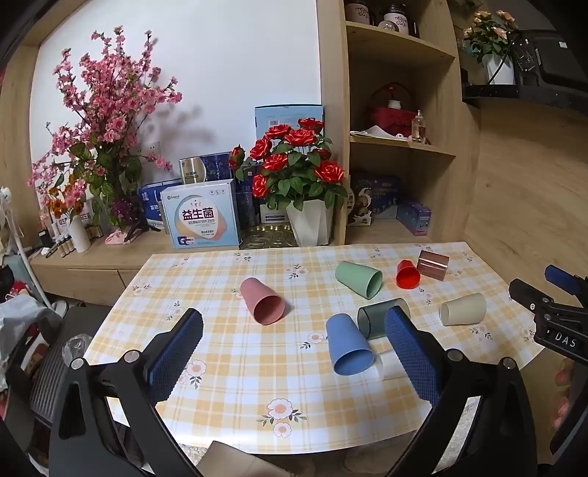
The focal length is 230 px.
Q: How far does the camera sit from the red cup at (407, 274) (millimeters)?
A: approx. 541 millimeters
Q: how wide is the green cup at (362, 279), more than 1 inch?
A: yes
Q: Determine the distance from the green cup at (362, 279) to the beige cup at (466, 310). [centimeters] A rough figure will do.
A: approx. 26 centimeters
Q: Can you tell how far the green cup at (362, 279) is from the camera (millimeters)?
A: approx. 492 millimeters
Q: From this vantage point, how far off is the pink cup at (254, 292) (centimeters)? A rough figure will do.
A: approx. 46 centimeters
